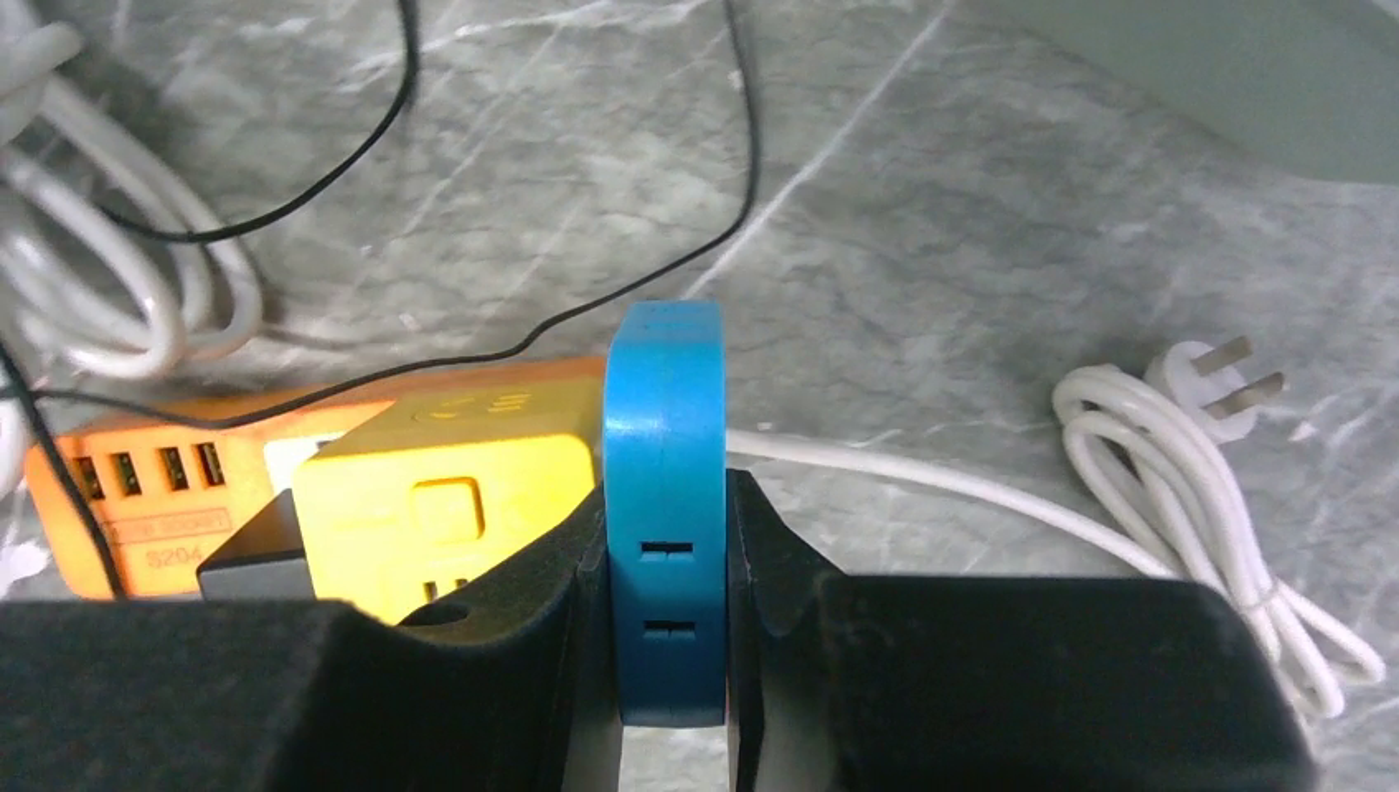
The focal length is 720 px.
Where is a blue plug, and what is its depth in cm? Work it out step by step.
Position in the image: (665, 429)
Edge pixels: (606, 514), (725, 514)
Apparent size = 725 - 606 = 119 px
Physical size: about 1.7 cm
Distance from the camera = focal length * physical size / apparent size = 720 * 1.7 / 119 = 10.3 cm
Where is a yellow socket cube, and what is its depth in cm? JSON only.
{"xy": [446, 487], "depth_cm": 12.8}
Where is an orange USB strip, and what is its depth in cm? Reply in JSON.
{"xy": [165, 495], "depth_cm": 19.0}
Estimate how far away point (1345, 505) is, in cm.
27.2
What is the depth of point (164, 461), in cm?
18.9
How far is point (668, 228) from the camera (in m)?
0.221
